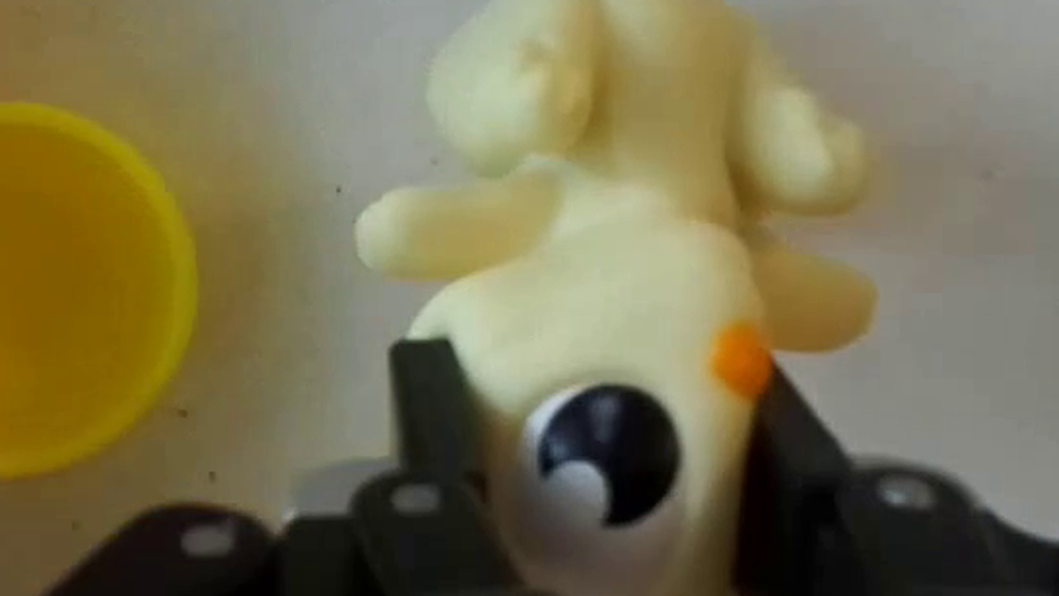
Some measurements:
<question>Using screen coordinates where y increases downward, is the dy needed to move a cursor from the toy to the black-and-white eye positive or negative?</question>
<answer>positive</answer>
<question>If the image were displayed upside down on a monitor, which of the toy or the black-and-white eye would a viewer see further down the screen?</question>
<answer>the toy</answer>
